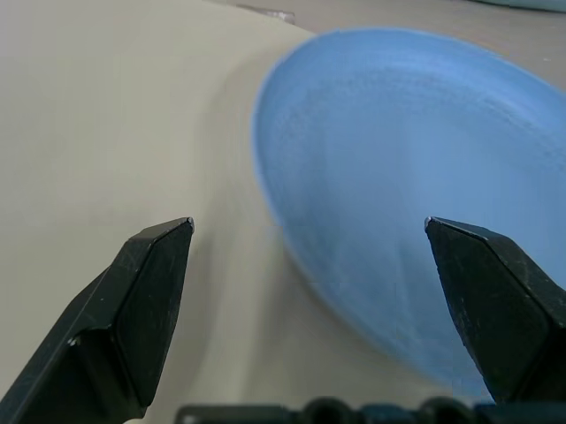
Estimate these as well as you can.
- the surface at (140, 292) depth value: 69mm
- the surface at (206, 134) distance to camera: 164mm
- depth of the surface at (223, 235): 134mm
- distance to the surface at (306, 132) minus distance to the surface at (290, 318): 49mm
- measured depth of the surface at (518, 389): 67mm
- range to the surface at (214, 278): 124mm
